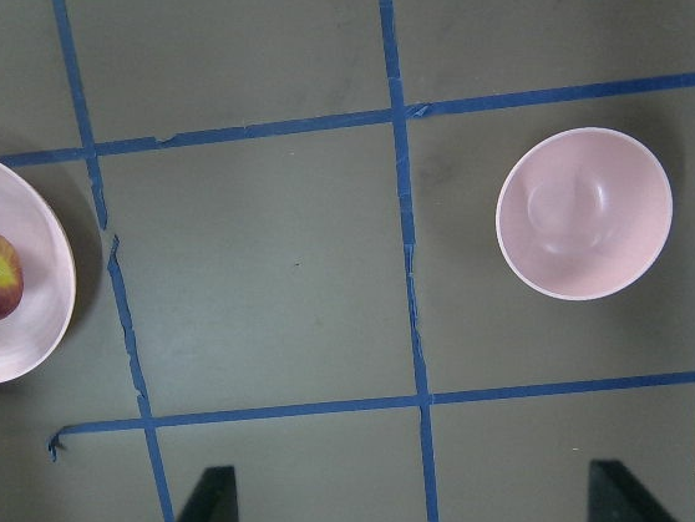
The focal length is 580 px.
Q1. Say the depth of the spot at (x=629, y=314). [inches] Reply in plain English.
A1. The distance from the camera to the spot at (x=629, y=314) is 18.1 in.

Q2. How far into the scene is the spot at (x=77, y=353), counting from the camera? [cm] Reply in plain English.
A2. In camera coordinates, the spot at (x=77, y=353) has a depth of 50.0 cm.

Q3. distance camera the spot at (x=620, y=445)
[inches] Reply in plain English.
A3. From the viewpoint of this photo, the spot at (x=620, y=445) is 19.1 in away.

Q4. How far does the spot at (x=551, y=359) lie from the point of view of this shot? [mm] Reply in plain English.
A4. The estimated depth of the spot at (x=551, y=359) from the camera is 473 mm.

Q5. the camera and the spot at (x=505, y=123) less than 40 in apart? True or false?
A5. True

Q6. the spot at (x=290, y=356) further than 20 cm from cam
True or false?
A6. True

